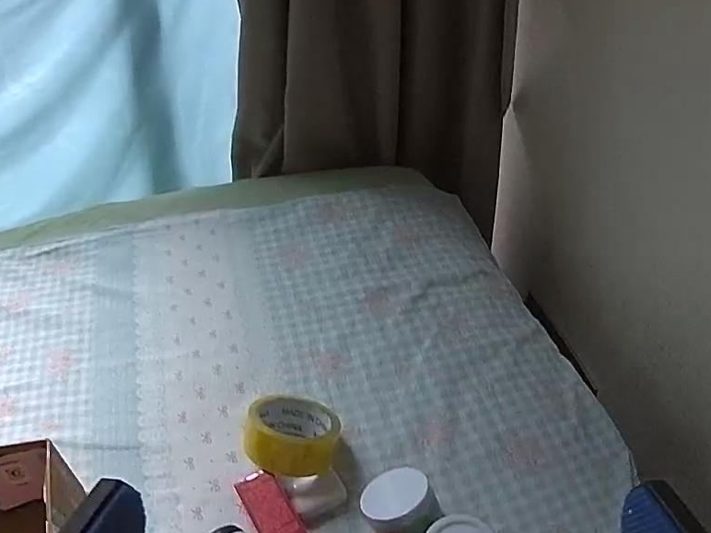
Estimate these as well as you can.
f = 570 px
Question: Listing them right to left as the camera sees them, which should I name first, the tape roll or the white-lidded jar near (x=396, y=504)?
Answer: the white-lidded jar

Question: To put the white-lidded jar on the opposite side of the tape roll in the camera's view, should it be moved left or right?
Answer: left

